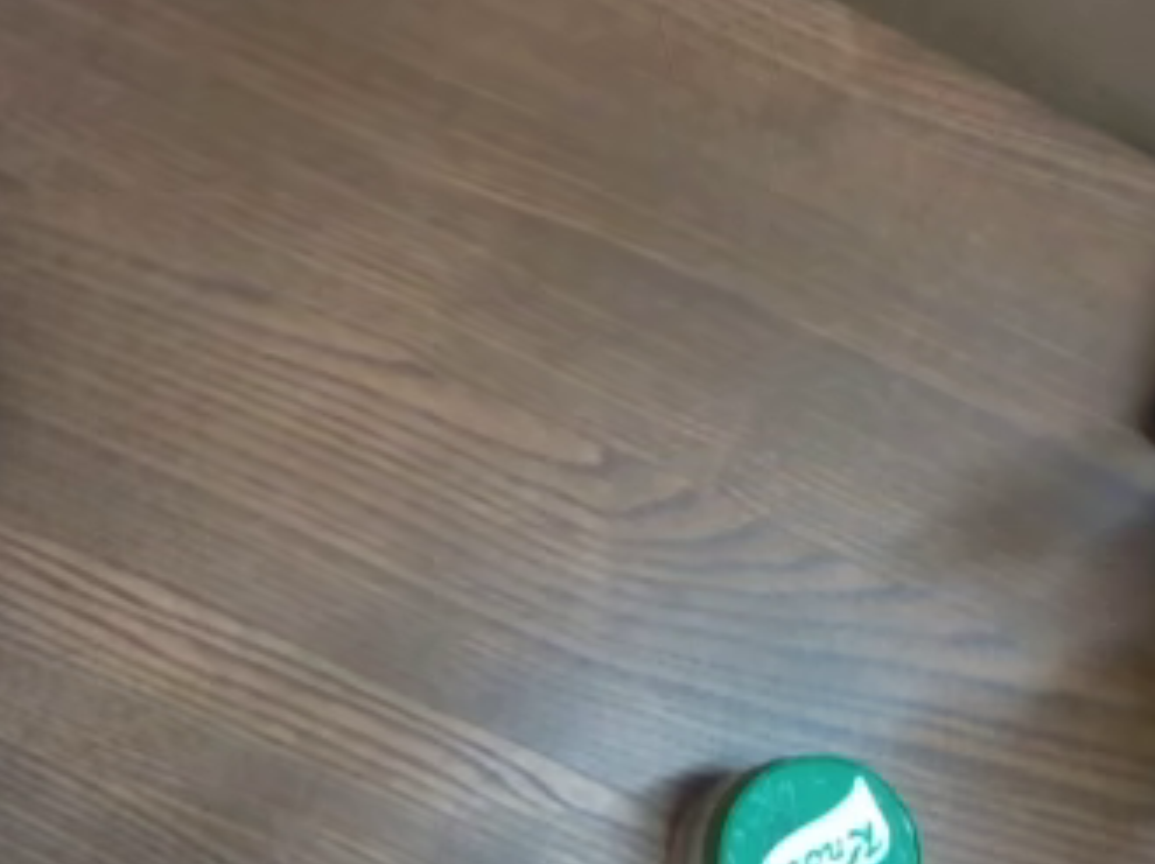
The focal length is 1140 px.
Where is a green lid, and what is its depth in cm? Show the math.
Pixel: (810, 837)
Opposite edges: (705, 862), (918, 862)
Apparent size = 918 - 705 = 213 px
Real size ≈ 6.7 cm
Depth = focal length · real size / apparent size = 1140 · 6.7 / 213 = 35.9 cm
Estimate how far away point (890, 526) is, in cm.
47.2
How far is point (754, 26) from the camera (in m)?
0.517
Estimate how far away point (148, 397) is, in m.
0.429
